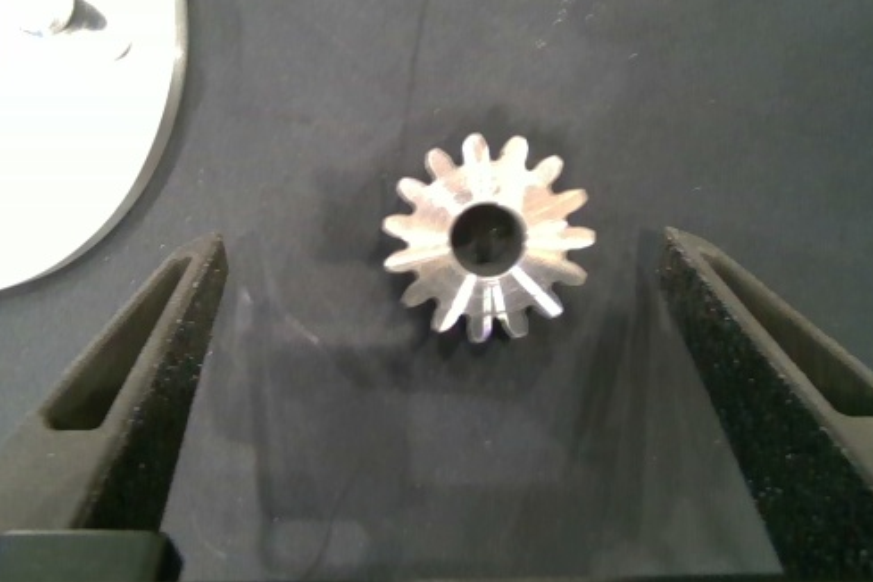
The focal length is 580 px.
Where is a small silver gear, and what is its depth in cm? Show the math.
Position in the image: (490, 238)
Edges: (406, 241), (594, 232)
Span in pixels = sqrt((594 - 406)**2 + (241 - 232)**2) = 188 px
Physical span ~ 3.8 cm
Depth = focal length * physical span / span in pixels = 580 * 3.8 / 188 = 11.7 cm
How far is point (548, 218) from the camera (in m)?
0.117
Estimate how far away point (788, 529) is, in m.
0.085
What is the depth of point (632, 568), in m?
0.151
